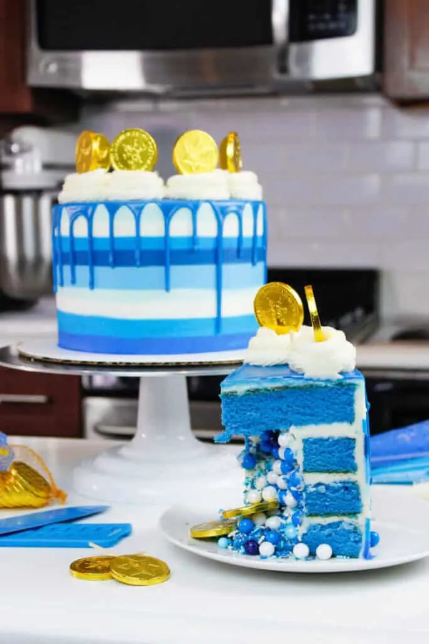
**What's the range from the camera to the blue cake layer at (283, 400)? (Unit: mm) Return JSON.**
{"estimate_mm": 963}

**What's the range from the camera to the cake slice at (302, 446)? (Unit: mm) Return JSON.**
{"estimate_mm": 960}

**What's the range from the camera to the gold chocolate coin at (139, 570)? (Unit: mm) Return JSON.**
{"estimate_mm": 943}

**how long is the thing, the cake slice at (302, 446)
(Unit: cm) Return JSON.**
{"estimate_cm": 14.0}

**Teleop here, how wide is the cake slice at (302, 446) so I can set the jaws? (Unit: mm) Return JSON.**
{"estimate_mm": 94}

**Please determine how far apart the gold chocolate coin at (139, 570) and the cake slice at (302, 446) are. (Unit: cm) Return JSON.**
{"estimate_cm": 12.8}

